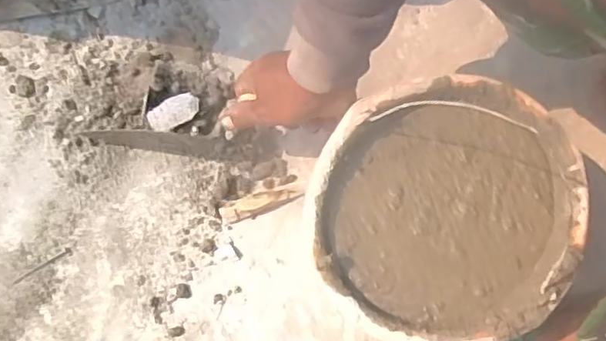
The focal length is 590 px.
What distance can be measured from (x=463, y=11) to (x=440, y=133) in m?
0.273

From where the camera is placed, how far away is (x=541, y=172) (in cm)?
55.1

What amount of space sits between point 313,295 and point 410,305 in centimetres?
17.4

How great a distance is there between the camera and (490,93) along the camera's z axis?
0.562 meters

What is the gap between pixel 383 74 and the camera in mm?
749

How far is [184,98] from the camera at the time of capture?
0.672 m

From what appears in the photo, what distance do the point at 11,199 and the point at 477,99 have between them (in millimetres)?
538

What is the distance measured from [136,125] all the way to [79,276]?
0.187 metres

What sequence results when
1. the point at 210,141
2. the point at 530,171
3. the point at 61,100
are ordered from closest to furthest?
the point at 530,171 → the point at 210,141 → the point at 61,100

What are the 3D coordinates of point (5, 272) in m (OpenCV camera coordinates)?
(-0.340, 0.117, 0.676)

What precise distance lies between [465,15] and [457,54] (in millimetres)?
51

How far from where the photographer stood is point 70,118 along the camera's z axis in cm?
69.7

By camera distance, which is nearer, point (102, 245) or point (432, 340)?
point (432, 340)

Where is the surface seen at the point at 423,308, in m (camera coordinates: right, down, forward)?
(0.109, 0.125, 0.525)

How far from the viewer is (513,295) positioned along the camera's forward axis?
529 millimetres

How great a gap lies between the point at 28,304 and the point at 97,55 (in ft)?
1.000

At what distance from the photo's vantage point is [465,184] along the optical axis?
21.88 inches

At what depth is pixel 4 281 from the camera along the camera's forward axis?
673mm

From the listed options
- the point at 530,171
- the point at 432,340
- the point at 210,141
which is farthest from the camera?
the point at 210,141

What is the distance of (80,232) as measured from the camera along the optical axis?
27.20 inches

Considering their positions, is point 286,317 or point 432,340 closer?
point 432,340

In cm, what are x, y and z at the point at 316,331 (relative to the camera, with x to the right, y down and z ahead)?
(1.5, 18.4, 66.2)

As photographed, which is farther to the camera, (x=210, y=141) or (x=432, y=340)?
(x=210, y=141)
